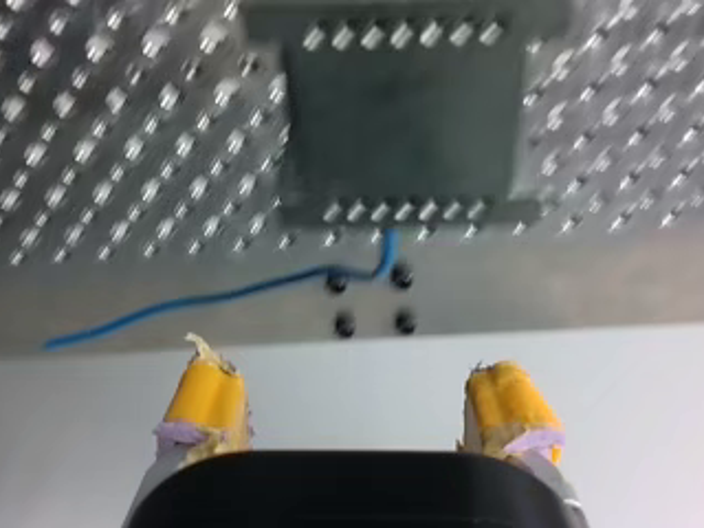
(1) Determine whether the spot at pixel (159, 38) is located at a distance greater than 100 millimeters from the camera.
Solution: yep
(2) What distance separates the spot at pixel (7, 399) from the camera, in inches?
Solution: Looks like 17.3 inches.
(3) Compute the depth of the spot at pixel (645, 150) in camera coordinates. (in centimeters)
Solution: Approximately 25.6 centimeters.
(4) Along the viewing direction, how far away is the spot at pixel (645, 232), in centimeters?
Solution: Around 28.1 centimeters.
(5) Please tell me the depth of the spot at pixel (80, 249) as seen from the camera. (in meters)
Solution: Looks like 0.292 meters.
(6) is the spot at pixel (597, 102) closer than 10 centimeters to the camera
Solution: nope
